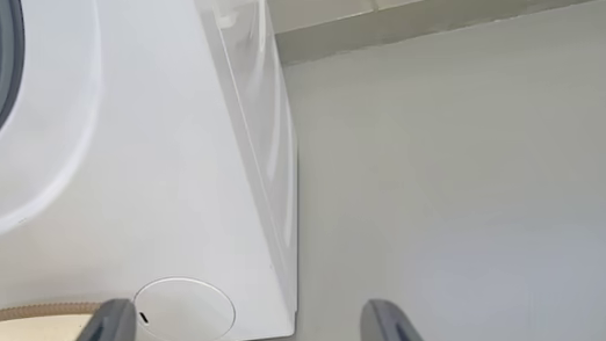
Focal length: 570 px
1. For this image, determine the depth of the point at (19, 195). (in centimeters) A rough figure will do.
Approximately 50cm.
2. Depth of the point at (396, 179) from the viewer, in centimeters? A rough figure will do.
Somewhere near 83cm.
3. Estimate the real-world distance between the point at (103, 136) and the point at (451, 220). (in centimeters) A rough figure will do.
About 45cm apart.
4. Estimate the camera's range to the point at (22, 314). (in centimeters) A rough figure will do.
Approximately 54cm.
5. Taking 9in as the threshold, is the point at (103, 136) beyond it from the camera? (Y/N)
Y
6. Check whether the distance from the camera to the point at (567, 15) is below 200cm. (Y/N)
Y
